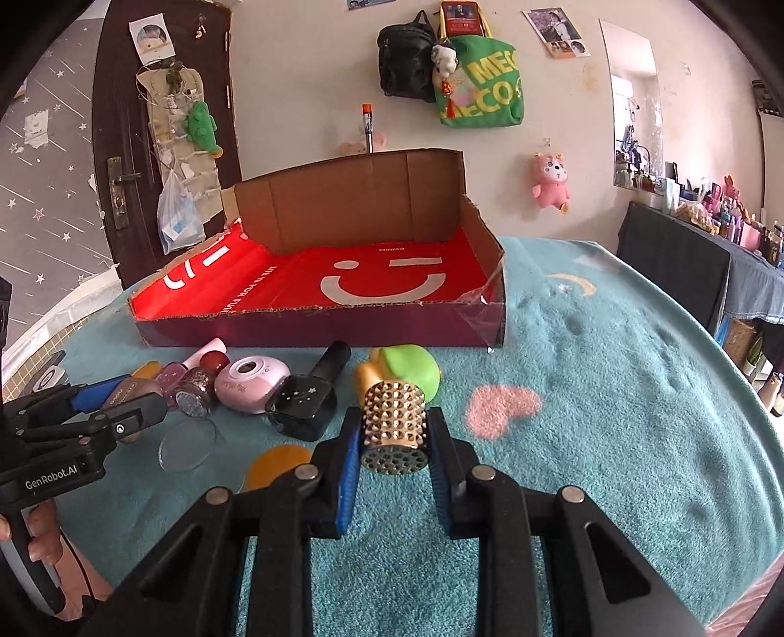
1. In the camera image, which one lacks the other on its left side: the green toy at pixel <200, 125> or the studded gold cylinder at pixel <396, 425>?
1: the studded gold cylinder
2: the green toy
2
2. If the pink heart got shoved toward the green toy, would it move to the right from the camera's view?
1: no
2: yes
1
3. Zoomed in at the bottom of this image and scrolling up, which of the green toy or the pink heart comes into view first?
1: the green toy
2: the pink heart
2
